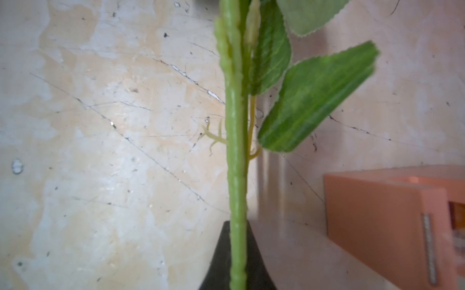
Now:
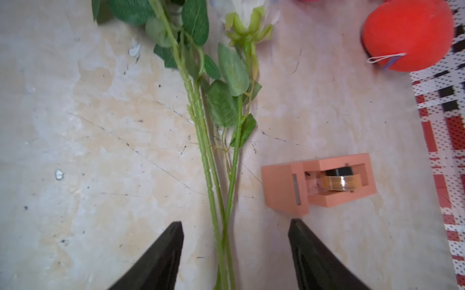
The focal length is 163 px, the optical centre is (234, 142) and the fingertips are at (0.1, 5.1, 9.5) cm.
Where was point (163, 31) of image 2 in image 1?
out of view
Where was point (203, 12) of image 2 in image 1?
out of view
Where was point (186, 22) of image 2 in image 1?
out of view
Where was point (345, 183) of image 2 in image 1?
out of view
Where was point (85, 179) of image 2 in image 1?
[53, 176]
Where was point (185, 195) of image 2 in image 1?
[197, 212]
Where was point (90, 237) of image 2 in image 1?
[57, 262]
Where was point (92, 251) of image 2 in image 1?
[58, 283]
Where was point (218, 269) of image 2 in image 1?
out of view
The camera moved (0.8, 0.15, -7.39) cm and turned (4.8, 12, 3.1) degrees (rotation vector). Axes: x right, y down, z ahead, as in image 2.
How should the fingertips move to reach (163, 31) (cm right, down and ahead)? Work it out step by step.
In image 1: out of view, so can't triangulate
Depth by eye ≈ 13.4 cm
Right of the camera ≈ -5.8 cm
Down from the camera ≈ -8.5 cm
From the fingertips = (right, down, depth) − fingertips = (-5.8, -8.5, 13.4) − (0.1, 5.1, 9.5) = (-5.9, -13.6, 3.9) cm
Between the fingers? no
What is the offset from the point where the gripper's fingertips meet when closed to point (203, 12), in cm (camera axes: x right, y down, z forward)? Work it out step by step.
In image 1: out of view, so can't triangulate
Depth by eye ≈ 15.1 cm
Right of the camera ≈ -2.9 cm
Down from the camera ≈ -11.3 cm
From the fingertips = (right, down, depth) − fingertips = (-2.9, -11.3, 15.1) − (0.1, 5.1, 9.5) = (-3.0, -16.4, 5.6) cm
Between the fingers? no
